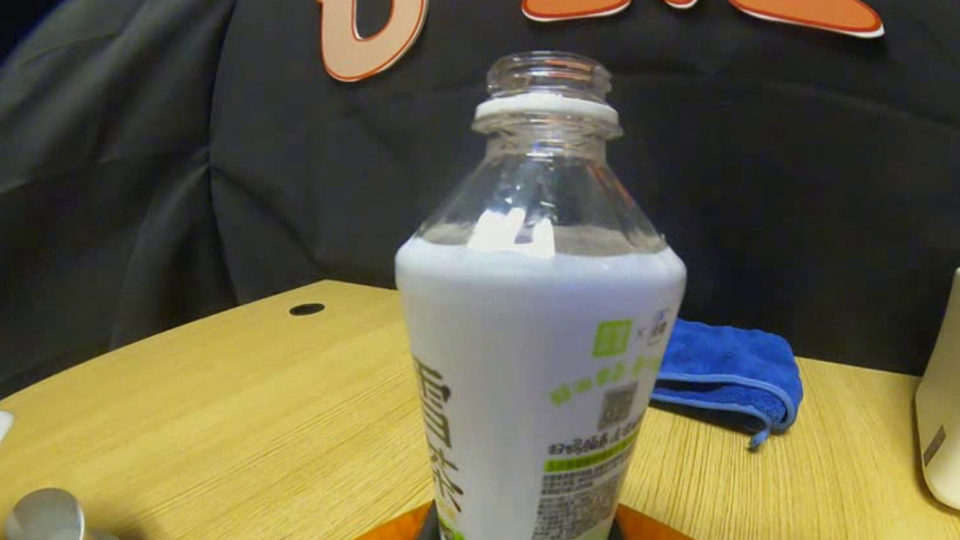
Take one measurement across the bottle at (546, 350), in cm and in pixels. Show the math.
Actual span: about 4.7 cm
Edge pixels: (416, 370), (671, 332)
Span in the image = sqrt((671 - 416)^2 + (370 - 332)^2) = 258 px
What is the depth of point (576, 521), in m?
0.08
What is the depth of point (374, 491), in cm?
21.9
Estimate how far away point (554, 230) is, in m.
0.07
